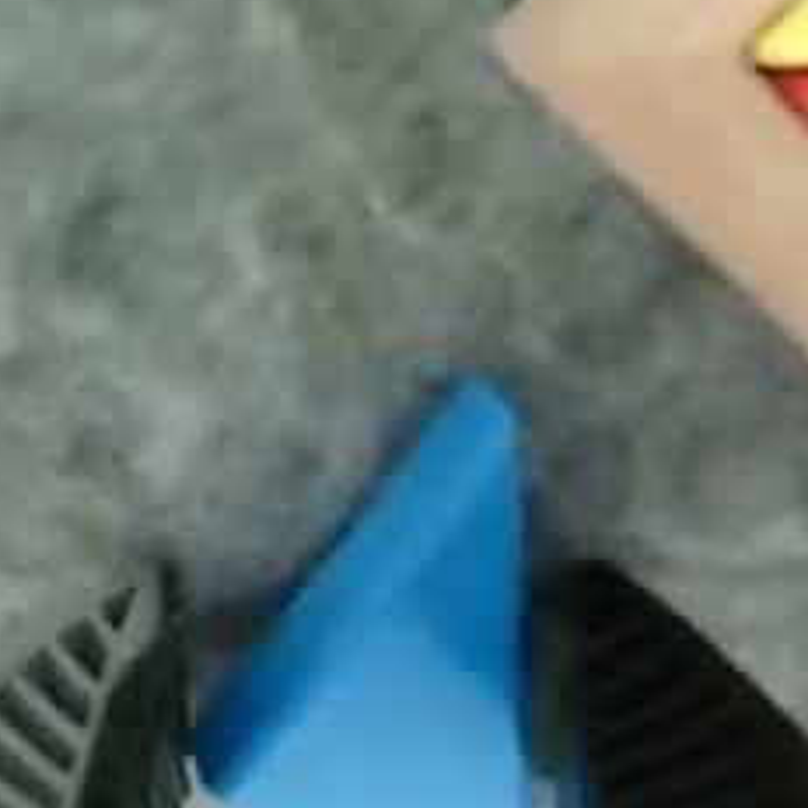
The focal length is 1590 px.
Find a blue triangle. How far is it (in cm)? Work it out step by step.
Pixel: (404, 676)
Edge pixels: (237, 661), (524, 655)
Size in pixels = √((524 - 237)² + (661 - 655)²) = 287 px
True size ≈ 2.0 cm
Distance = focal length · true size / size in pixels = 1590 · 2.0 / 287 = 11.1 cm
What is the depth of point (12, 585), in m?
0.114
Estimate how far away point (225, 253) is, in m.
0.104
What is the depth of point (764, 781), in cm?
9.7
